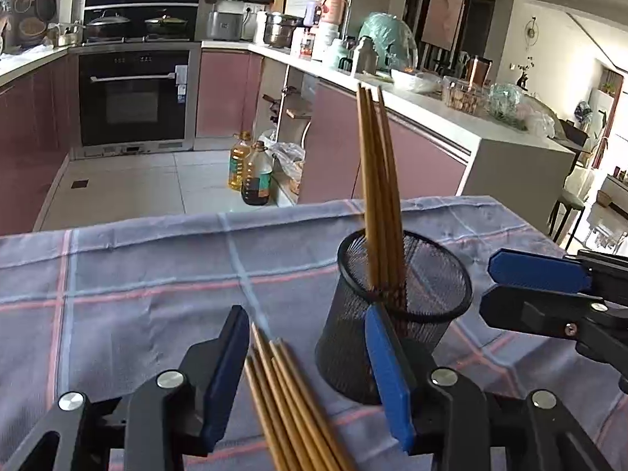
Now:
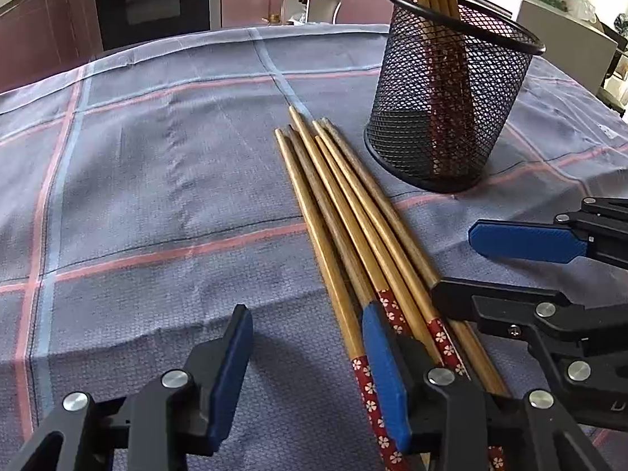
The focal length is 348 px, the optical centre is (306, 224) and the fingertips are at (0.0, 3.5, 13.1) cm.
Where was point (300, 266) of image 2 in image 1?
out of view
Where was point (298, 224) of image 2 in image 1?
[260, 442]
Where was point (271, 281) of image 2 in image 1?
out of view
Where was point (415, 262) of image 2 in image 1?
out of view
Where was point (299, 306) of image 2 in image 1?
out of view
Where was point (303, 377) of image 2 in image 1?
out of view
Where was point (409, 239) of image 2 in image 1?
[340, 455]
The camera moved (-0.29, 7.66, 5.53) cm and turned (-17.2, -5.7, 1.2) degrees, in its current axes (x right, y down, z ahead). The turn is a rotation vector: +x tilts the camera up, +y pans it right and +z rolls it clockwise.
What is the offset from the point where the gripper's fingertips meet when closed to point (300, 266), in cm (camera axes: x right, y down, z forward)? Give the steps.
In image 1: out of view, so can't triangulate
Estimated depth ≈ 15.0 cm
Right of the camera = (x - centre x) * depth / focal length = (300 - 306) * 15.0 / 348 = -0.3 cm
Down from the camera = (y - centre y) * depth / focal length = (266 - 224) * 15.0 / 348 = 1.8 cm
From the fingertips = (right, down, depth) - fingertips = (-0.3, 1.8, 15.0) - (0.0, 3.5, 13.1) = (-0.3, -1.7, 1.9) cm
If I closed now, would that point be between the fingertips? no
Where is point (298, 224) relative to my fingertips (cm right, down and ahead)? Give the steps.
In image 1: (260, 442)
Lens distortion: too large to triangulate
Estimated depth ≈ 16.5 cm
Right of the camera = (x - centre x) * depth / focal length = (298 - 306) * 16.5 / 348 = -0.4 cm
Down from the camera = (y - centre y) * depth / focal length = (224 - 224) * 16.5 / 348 = 0.0 cm
From the fingertips = (right, down, depth) - fingertips = (-0.4, 0.0, 16.5) - (0.0, 3.5, 13.1) = (-0.4, -3.5, 3.4) cm
If I closed now, would that point be between the fingertips? no
